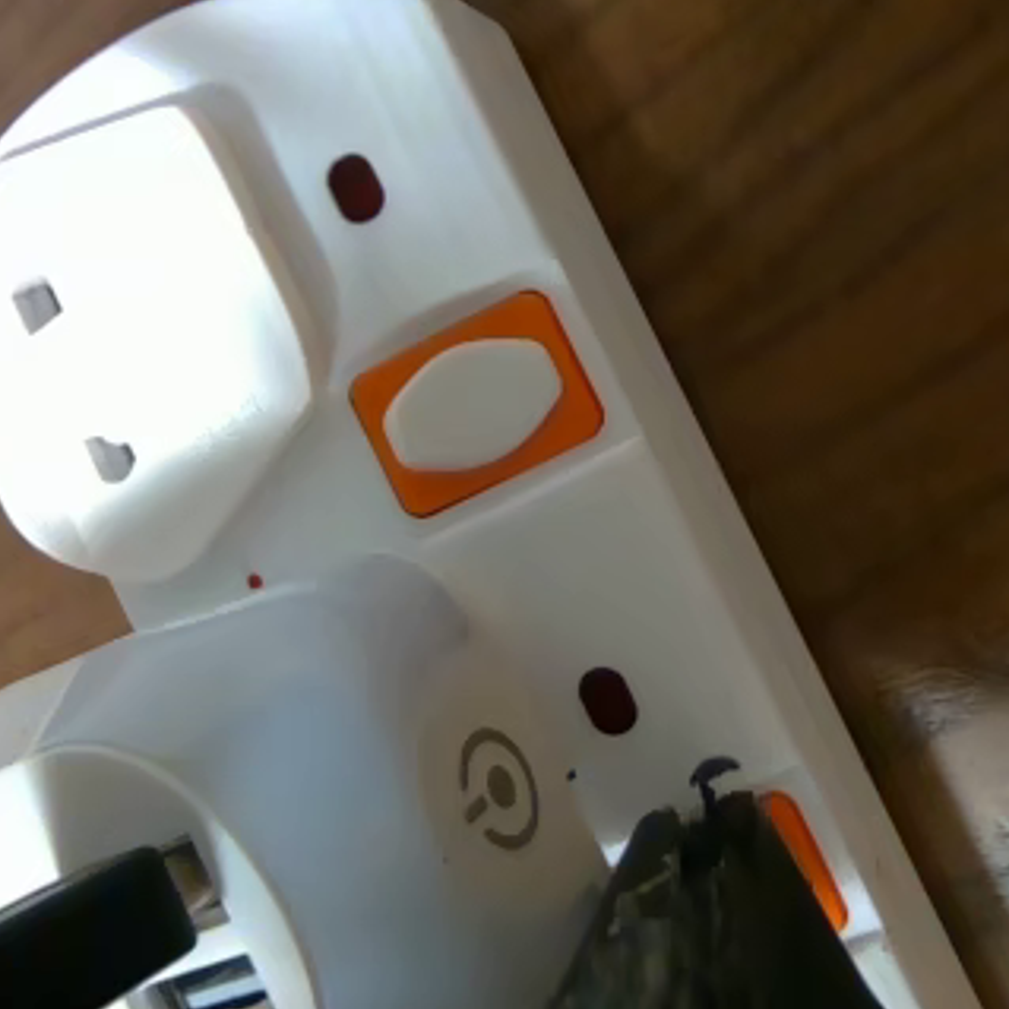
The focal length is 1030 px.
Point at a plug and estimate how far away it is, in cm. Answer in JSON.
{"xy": [112, 302], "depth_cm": 10.4}
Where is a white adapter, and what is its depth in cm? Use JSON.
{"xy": [308, 381], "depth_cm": 9.8}
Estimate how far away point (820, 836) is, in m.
0.101
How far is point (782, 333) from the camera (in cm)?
11.0
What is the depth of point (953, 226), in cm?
10.2
